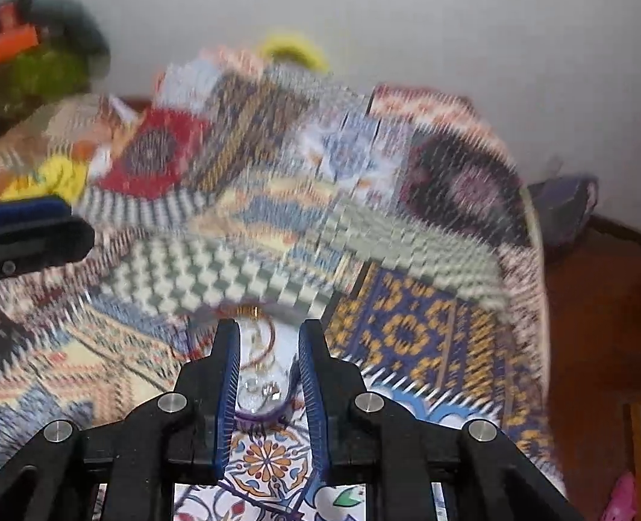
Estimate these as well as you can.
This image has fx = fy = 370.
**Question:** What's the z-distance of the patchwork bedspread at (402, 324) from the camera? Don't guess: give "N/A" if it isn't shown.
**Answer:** about 33.6 cm

